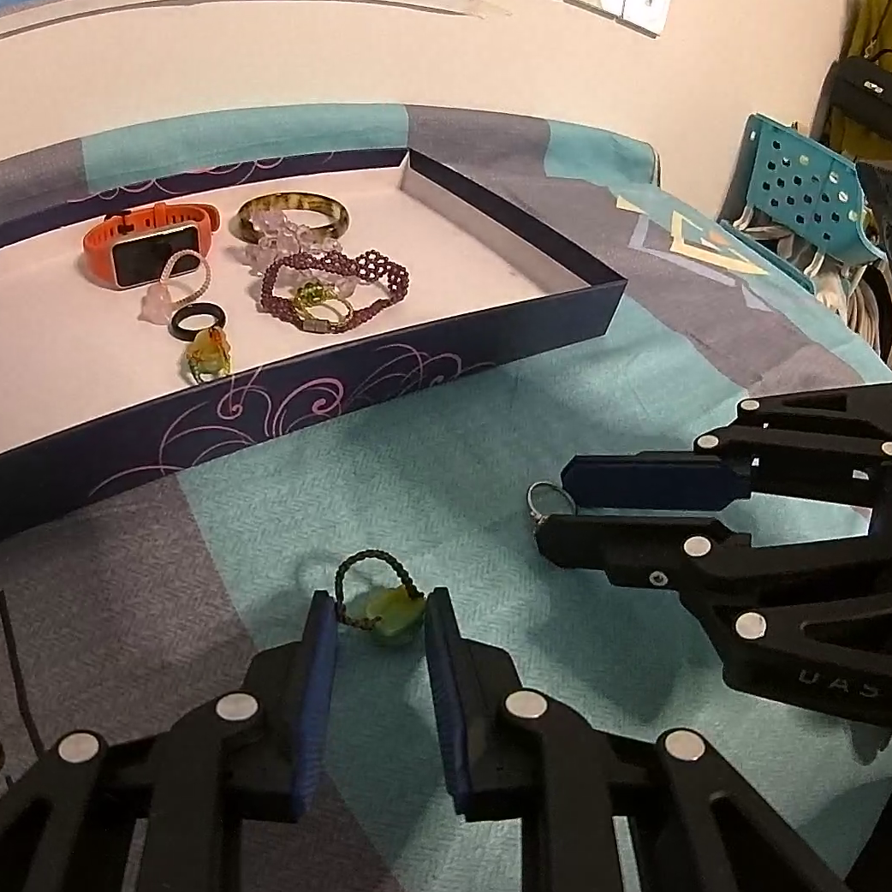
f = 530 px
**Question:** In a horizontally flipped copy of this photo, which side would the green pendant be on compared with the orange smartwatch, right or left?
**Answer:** left

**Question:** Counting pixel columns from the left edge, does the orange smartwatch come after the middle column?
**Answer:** no

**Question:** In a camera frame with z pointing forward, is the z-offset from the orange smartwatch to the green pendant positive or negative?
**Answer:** negative

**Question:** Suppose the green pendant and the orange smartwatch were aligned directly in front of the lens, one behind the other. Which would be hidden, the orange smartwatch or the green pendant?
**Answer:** the orange smartwatch

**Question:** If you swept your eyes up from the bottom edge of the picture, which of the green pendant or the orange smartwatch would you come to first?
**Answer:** the green pendant

